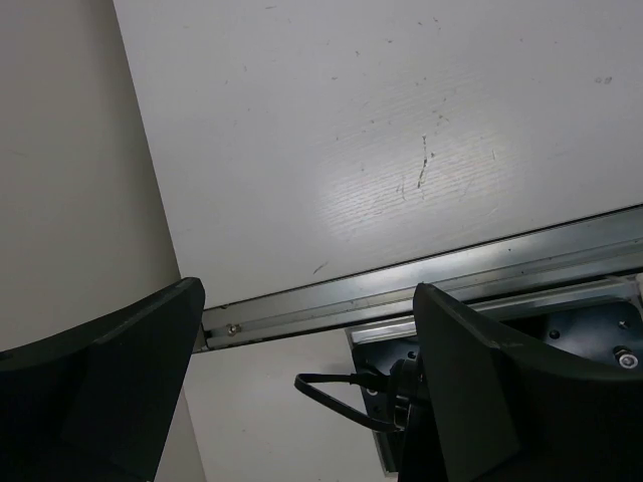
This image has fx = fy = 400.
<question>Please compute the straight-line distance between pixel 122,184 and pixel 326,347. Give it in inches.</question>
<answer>10.4</answer>
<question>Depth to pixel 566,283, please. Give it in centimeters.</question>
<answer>27.2</answer>
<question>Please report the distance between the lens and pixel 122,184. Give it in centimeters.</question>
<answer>40.2</answer>
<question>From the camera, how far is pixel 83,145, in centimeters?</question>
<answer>37.6</answer>
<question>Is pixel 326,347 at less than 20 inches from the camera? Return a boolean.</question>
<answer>True</answer>
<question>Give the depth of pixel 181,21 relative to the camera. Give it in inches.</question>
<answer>15.0</answer>
